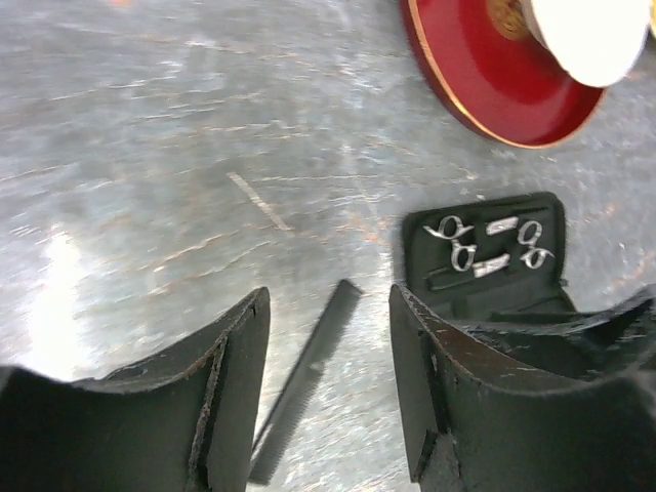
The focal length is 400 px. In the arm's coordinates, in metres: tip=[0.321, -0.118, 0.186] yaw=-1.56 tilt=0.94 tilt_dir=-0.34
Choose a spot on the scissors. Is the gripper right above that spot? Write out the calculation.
Scissors: pixel (534, 258)
Going straight down, the gripper lands at: (232, 268)
Error right in the picture ≈ 0.330 m
Error up in the picture ≈ 0.000 m
Picture right, in the arm's axes = (cos(yaw), sin(yaw)) = (cos(-1.56), sin(-1.56)) = (0.011, -1.000)
Picture up, in the arm's axes = (-sin(yaw), cos(yaw)) = (1.000, 0.011)
Move = error right · picture right + error up · picture up = 0.330 · (0.011, -1.000) + 0.000 · (1.000, 0.011) = (0.004, -0.330) m
Target = tip + move = (0.321, -0.118) + (0.004, -0.330) = (0.325, -0.448) m
Distance to move = √(0.004² + (-0.330)²) = 0.330 m
Lined up (within 0.02 m)? 0.330 ≥ 0.02, so no
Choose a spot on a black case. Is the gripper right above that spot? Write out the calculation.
Black case: pixel (516, 289)
Going straight down, the gripper lands at: (232, 268)
Error right in the picture ≈ 0.305 m
Error up in the picture ≈ -0.032 m
Picture right, in the arm's axes = (cos(yaw), sin(yaw)) = (cos(-1.56), sin(-1.56)) = (0.011, -1.000)
Picture up, in the arm's axes = (-sin(yaw), cos(yaw)) = (1.000, 0.011)
Move = error right · picture right + error up · picture up = 0.305 · (0.011, -1.000) + (-0.032) · (1.000, 0.011) = (-0.029, -0.305) m
Target = tip + move = (0.321, -0.118) + (-0.029, -0.305) = (0.292, -0.423) m
Distance to move = √((-0.029)² + (-0.305)²) = 0.306 m
Lined up (within 0.02 m)? 0.306 ≥ 0.02, so no
